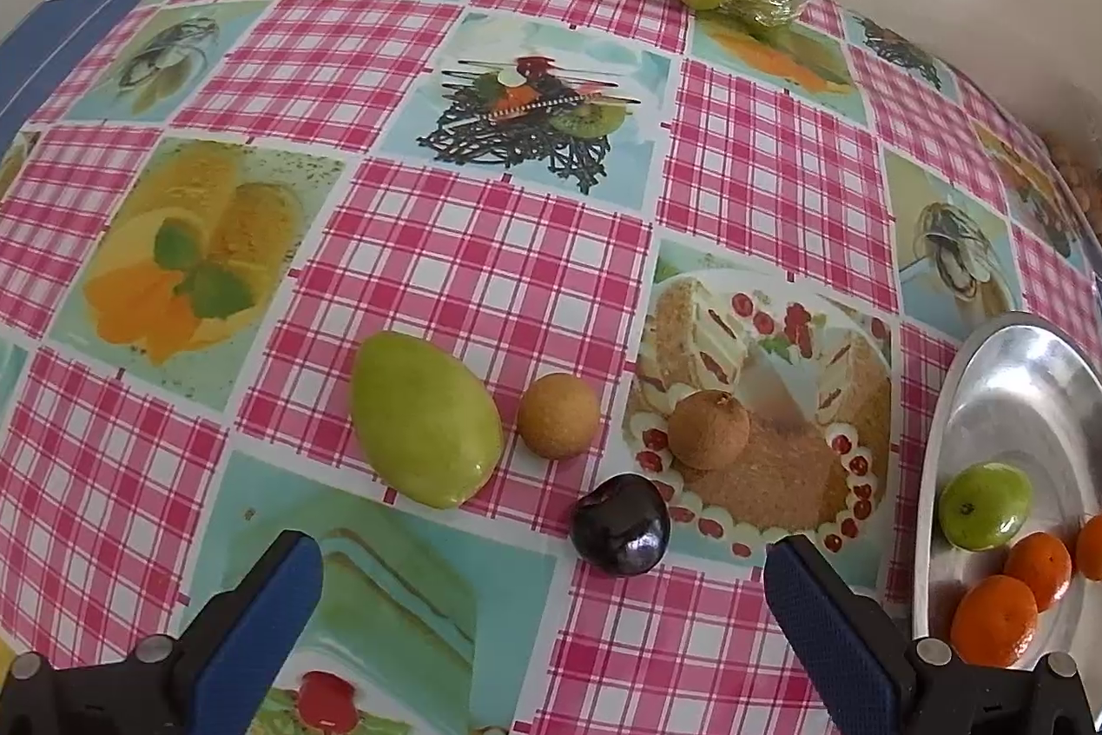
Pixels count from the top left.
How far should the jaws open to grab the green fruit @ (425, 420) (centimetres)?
Around 4.6 centimetres
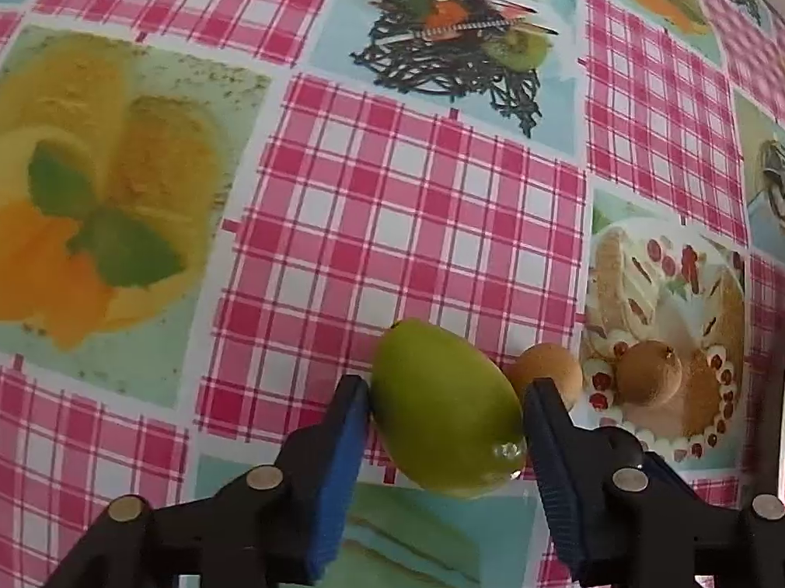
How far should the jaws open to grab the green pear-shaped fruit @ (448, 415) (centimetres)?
Around 3.5 centimetres
